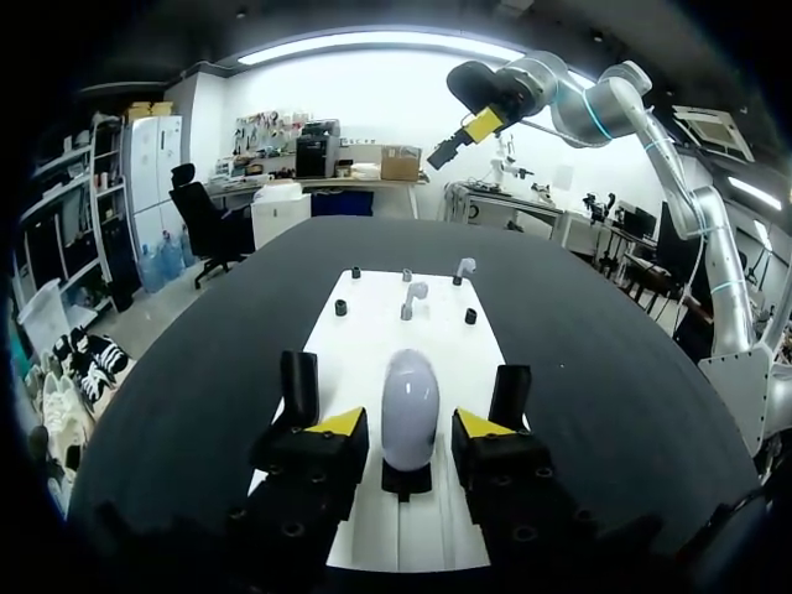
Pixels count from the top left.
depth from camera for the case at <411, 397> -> 98mm
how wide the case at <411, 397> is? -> 23mm
